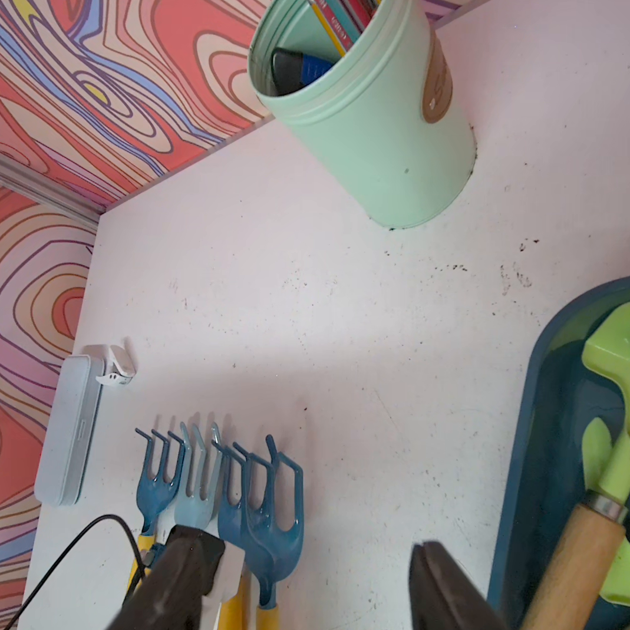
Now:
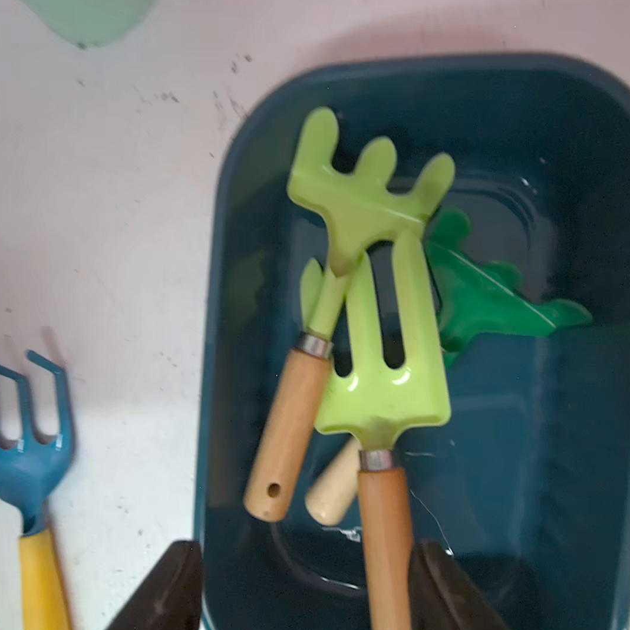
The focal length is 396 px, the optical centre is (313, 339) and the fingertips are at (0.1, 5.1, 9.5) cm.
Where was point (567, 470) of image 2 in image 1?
out of view
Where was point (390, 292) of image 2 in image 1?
out of view
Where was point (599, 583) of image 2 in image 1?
out of view
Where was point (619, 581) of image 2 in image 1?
out of view
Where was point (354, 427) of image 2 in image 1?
out of view
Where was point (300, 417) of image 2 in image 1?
[589, 576]
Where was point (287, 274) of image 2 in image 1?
[569, 427]
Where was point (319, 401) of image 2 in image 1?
[609, 565]
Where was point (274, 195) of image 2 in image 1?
[566, 359]
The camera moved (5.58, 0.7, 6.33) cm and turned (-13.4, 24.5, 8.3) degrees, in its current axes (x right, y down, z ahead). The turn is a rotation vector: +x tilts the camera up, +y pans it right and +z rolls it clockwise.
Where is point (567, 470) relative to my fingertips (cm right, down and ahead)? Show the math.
Match in image 1: out of view, so can't triangulate
Estimated depth ≈ 18.3 cm
Right of the camera ≈ 11.8 cm
Down from the camera ≈ 5.7 cm
From the fingertips = (right, down, depth) − fingertips = (11.8, 5.7, 18.3) − (0.1, 5.1, 9.5) = (11.7, 0.6, 8.8) cm
Between the fingers? no
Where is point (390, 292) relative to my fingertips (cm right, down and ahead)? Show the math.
Match in image 1: out of view, so can't triangulate
Estimated depth ≈ 19.8 cm
Right of the camera ≈ 3.9 cm
Down from the camera ≈ -2.2 cm
From the fingertips = (right, down, depth) − fingertips = (3.9, -2.2, 19.8) − (0.1, 5.1, 9.5) = (3.8, -7.3, 10.3) cm
Between the fingers? no
